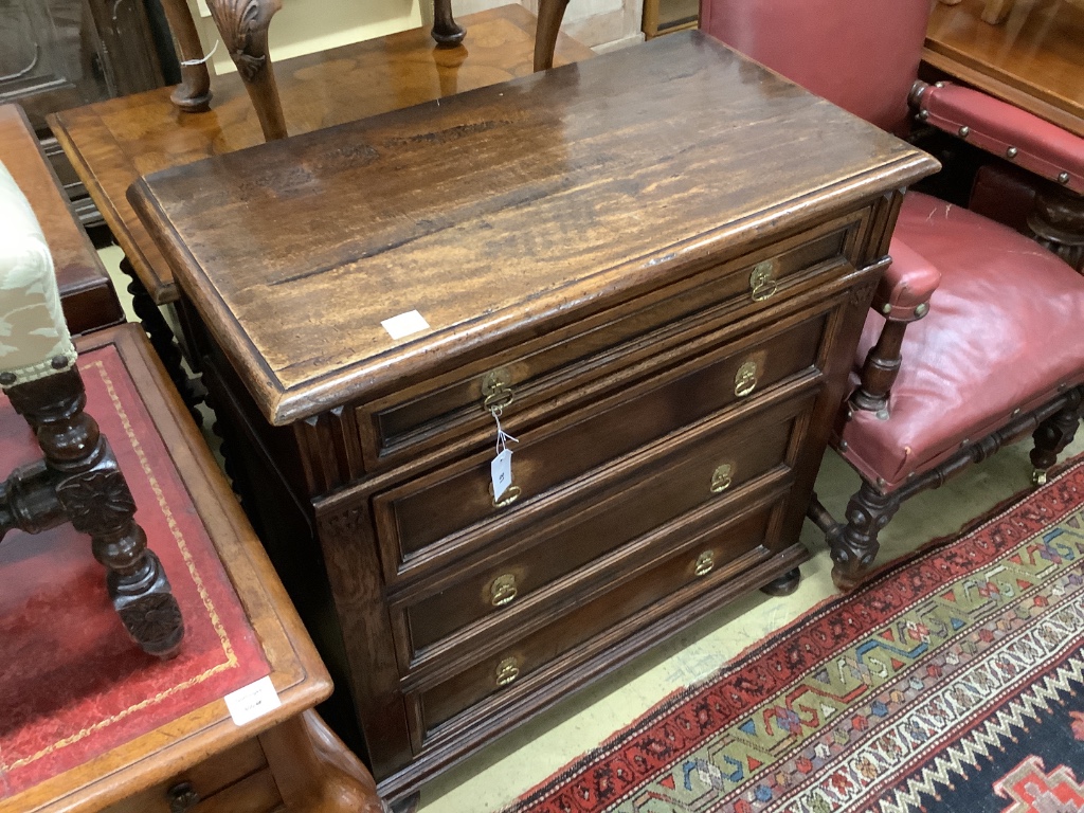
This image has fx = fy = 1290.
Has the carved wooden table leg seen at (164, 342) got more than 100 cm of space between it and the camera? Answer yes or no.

yes

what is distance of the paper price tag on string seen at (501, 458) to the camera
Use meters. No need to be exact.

approx. 1.52 m

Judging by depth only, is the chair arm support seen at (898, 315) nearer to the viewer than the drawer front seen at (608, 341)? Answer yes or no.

no

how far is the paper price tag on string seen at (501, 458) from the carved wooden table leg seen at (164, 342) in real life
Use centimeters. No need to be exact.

approx. 84 cm

